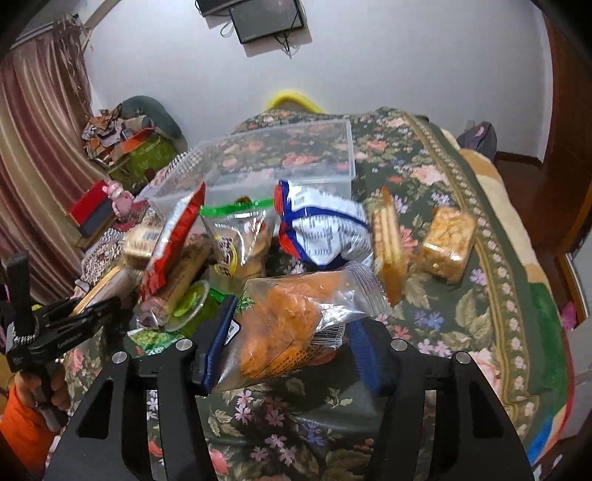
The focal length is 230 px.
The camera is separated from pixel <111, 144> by 1.214 m.
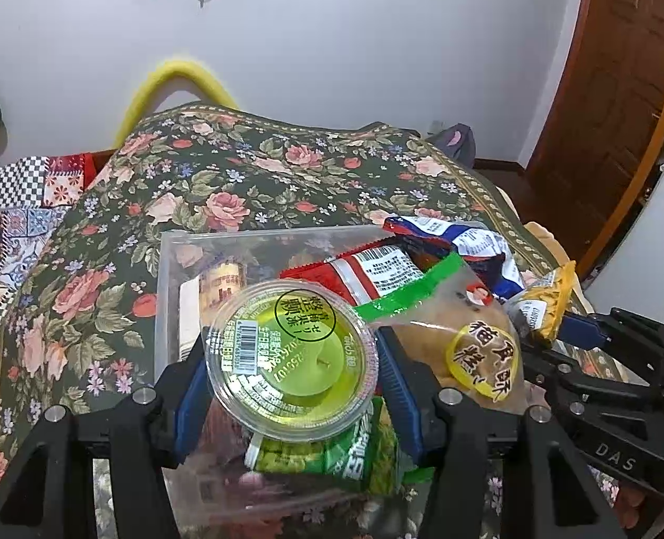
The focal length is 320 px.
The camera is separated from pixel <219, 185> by 0.333 m.
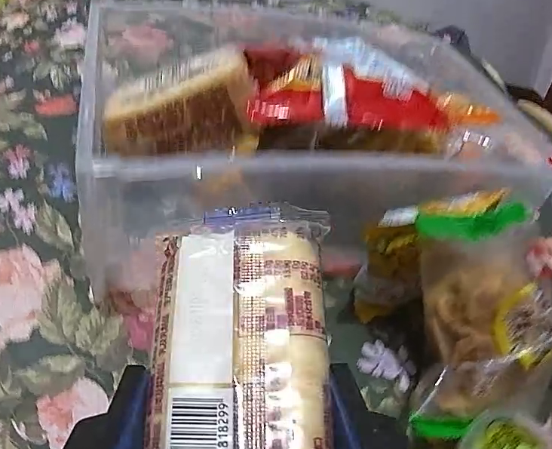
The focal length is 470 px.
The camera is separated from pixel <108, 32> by 0.241 m.
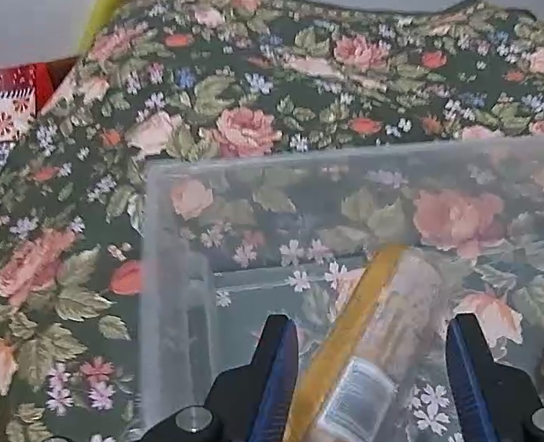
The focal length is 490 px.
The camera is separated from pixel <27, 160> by 0.385 m.
